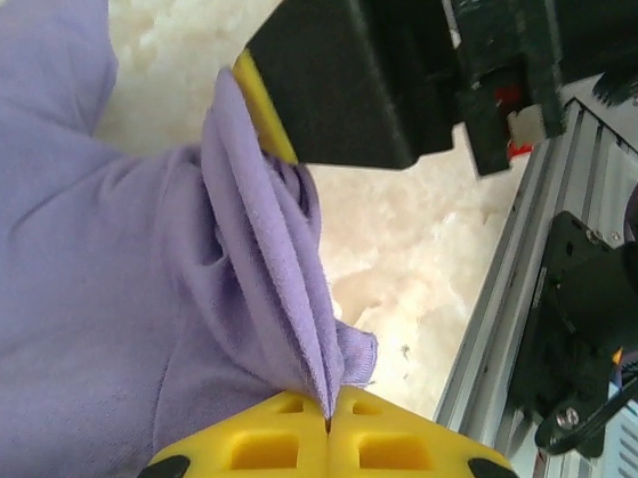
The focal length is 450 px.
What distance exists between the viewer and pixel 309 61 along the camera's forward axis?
0.120m

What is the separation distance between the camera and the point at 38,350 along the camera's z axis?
14.9 cm

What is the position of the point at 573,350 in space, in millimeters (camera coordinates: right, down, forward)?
(171, 75, 296)

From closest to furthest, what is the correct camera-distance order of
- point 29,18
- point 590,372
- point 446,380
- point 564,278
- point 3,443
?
1. point 3,443
2. point 29,18
3. point 446,380
4. point 590,372
5. point 564,278

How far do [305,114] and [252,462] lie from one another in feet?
0.301

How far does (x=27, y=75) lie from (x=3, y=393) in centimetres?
13.7

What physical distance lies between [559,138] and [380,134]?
0.420 metres

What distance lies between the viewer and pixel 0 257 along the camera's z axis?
159mm

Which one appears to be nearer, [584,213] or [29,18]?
[29,18]

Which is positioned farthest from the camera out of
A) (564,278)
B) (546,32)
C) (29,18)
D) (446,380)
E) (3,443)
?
(564,278)

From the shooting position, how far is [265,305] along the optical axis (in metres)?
0.098

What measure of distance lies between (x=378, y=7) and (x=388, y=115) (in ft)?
0.089

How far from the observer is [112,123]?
24.9 centimetres

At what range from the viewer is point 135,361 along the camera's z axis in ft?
0.491

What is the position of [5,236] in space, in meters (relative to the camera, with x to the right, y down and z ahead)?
(-0.114, -0.001, 0.162)

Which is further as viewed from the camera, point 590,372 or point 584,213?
point 584,213

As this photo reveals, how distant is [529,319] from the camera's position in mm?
309

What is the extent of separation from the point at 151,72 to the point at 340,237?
6.09 inches

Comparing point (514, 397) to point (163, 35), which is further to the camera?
point (163, 35)

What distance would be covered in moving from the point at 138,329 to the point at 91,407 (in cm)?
3.0

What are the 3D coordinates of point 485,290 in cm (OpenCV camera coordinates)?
(11.6, 3.6, 31.0)

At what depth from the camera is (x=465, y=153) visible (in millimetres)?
378

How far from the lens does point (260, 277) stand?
101mm
